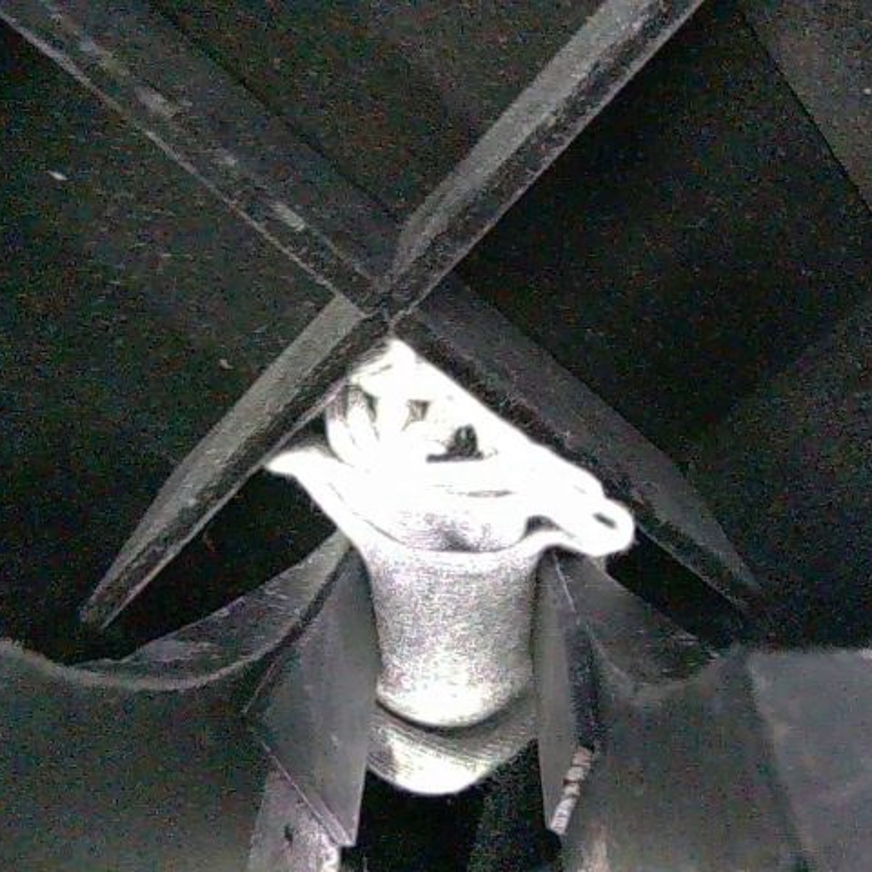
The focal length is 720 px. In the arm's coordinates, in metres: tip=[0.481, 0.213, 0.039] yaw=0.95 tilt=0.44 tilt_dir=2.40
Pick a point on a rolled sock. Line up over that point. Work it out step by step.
Rolled sock: pixel (440, 545)
Where the gripper would land: (457, 520)
Gap right in the picture ≈ -0.002 m
Gap up in the picture ≈ 0.015 m (measured in the arm's xy plane; from this camera angle, the point appears below the landing spot)
Picture right, in the arm's axes = (cos(yaw), sin(yaw)) = (cos(0.95), sin(0.95)) = (0.582, 0.813)
Picture up, in the arm's axes = (-sin(yaw), cos(yaw)) = (-0.813, 0.582)
Move = gap right × picture right + gap up × picture up = -0.002 × (0.582, 0.813) + 0.015 × (-0.813, 0.582) = (-0.013, 0.007) m
Goal = tip + move = (0.481, 0.213) + (-0.013, 0.007) = (0.468, 0.220) m
Length of the move = √((-0.013)² + 0.007²) = 0.015 m
Already lined up (within 0.02 m)? 0.015 < 0.02, so yes
